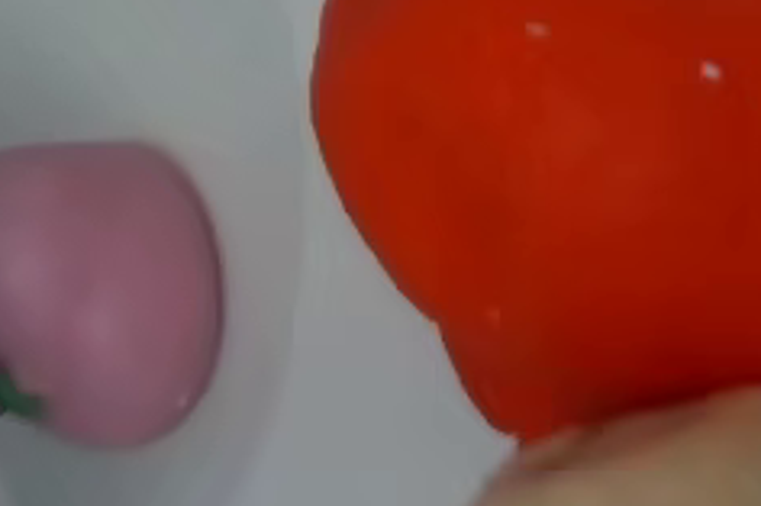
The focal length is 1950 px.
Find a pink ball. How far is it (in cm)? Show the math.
Location: (66, 288)
Opposite edges: (67, 143), (67, 443)
Span in the image = 443 - 143 = 300 px
Real span ~ 5.8 cm
Distance from the camera = focal length * real span / span in the image = 1950 * 5.8 / 300 = 37.7 cm
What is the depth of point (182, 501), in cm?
38.7
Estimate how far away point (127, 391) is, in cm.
36.9
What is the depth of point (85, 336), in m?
0.364
